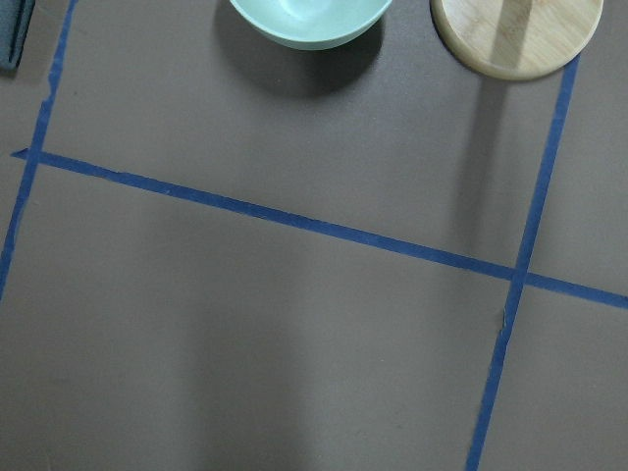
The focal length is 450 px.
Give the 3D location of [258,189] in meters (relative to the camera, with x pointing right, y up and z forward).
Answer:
(-0.045, 0.035, 0.361)

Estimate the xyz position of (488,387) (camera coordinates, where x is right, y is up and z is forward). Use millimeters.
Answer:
(136, -121, 358)

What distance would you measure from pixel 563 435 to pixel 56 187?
448 mm

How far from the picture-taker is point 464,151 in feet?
1.176

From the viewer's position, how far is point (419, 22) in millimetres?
359

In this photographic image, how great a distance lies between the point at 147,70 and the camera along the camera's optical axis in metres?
0.362

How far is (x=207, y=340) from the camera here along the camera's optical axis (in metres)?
0.361

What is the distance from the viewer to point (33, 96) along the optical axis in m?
0.363

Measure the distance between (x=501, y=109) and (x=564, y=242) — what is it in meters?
0.116

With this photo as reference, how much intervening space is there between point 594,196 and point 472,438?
8.40 inches

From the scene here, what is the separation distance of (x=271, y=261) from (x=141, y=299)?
0.353 ft

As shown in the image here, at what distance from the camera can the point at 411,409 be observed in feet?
1.176

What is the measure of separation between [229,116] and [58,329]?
218mm

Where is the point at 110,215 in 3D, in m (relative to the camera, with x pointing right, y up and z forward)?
(-0.163, 0.015, 0.362)

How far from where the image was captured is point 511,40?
13.78 inches

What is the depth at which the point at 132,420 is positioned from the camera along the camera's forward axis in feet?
1.185

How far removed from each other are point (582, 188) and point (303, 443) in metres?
0.298

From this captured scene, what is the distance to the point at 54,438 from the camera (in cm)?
36.2
